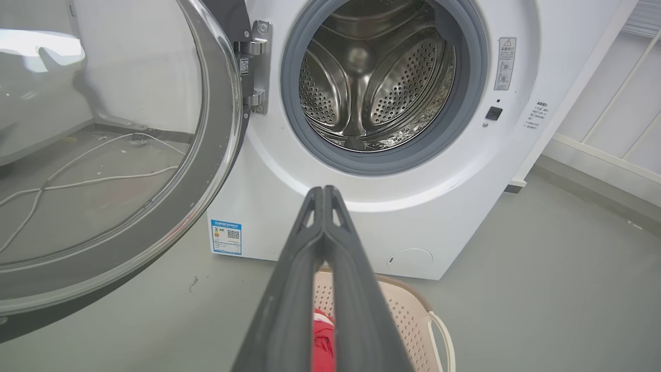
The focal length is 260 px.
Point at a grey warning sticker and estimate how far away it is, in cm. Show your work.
Pixel: (505, 62)
Endpoints: (502, 89), (508, 38)
Size in pixels = sqrt((508 - 502)^2 + (89 - 38)^2) = 51 px
Real size ≈ 8.0 cm
Depth = focal length * real size / size in pixels = 260 * 8.0 / 51 = 40.8 cm
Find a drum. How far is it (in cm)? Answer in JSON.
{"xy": [371, 82], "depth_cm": 78.6}
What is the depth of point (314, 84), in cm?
77.2
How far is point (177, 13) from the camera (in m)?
0.218
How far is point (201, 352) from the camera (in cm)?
47.8
